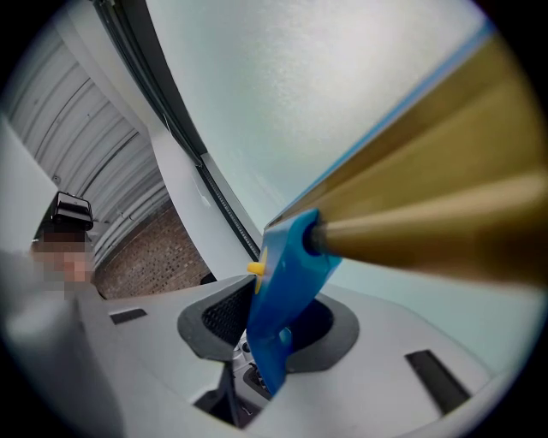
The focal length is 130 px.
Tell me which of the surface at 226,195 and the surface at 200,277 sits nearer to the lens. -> The surface at 226,195.
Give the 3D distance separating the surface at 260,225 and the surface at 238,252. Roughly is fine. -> Around 23 centimetres.
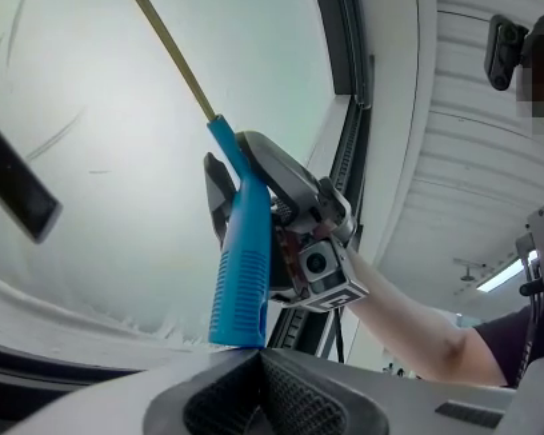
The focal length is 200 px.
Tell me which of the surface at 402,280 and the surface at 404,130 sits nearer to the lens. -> The surface at 404,130.
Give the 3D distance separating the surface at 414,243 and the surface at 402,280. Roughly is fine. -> Around 119 centimetres.
